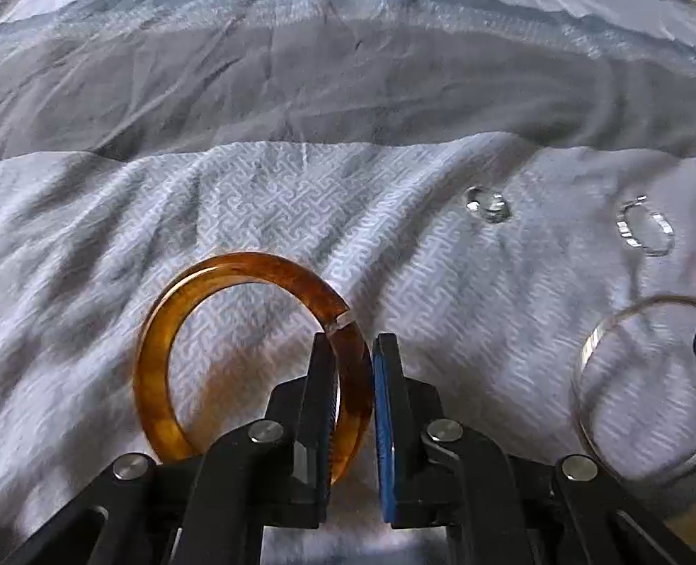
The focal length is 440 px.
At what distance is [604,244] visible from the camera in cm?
18.8

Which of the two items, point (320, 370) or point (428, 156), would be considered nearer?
point (320, 370)

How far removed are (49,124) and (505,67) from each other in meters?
0.313

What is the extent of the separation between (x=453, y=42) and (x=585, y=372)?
26.1 centimetres

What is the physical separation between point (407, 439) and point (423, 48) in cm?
28.2

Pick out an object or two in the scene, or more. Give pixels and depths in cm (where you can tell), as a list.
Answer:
- quilt [133, 191]: 18.5 cm
- amber bangle [232, 280]

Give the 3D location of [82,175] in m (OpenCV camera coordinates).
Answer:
(-0.135, -0.050, 0.186)

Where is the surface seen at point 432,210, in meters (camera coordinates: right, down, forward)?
(0.038, -0.031, 0.188)

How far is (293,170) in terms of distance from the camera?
0.648 feet

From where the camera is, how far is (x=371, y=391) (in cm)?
11.3

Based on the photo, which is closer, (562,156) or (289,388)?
(289,388)

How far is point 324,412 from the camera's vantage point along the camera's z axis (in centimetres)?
9.0

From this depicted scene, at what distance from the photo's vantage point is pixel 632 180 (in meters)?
0.219

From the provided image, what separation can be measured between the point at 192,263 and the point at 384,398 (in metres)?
0.104

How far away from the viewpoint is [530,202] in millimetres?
198

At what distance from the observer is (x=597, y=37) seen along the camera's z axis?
35.0 cm

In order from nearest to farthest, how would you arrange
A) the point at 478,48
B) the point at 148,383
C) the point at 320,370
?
the point at 320,370 → the point at 148,383 → the point at 478,48

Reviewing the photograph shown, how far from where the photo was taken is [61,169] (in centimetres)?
18.5
